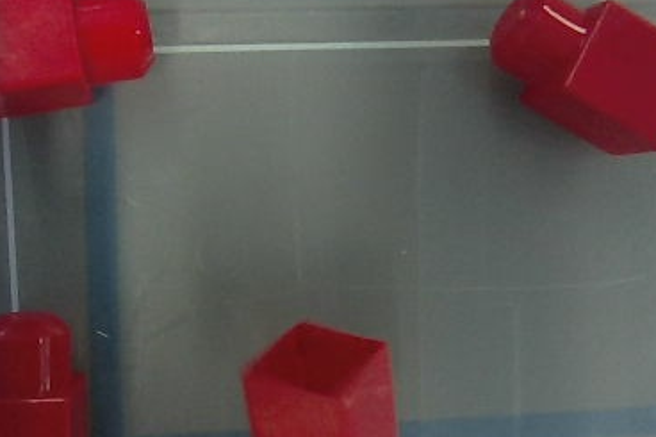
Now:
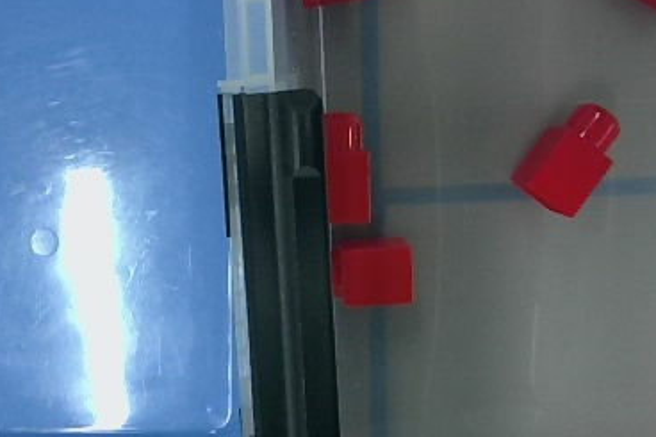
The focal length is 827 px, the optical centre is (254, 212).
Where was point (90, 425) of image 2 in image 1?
out of view
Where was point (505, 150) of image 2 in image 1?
hidden
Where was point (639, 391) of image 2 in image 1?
out of view
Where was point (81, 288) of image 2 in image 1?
out of view
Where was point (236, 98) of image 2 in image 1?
out of view
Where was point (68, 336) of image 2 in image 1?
out of view
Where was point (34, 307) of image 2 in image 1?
out of view
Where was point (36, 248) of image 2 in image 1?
out of view
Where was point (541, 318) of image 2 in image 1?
out of view
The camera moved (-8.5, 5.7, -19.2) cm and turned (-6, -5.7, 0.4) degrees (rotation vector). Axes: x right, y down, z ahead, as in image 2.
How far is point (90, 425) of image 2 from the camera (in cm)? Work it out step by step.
Match in image 1: out of view, so can't triangulate
Estimated depth ≈ 48.1 cm
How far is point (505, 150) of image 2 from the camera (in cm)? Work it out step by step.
Match in image 1: hidden, so can't triangulate
Estimated depth ≈ 45.8 cm
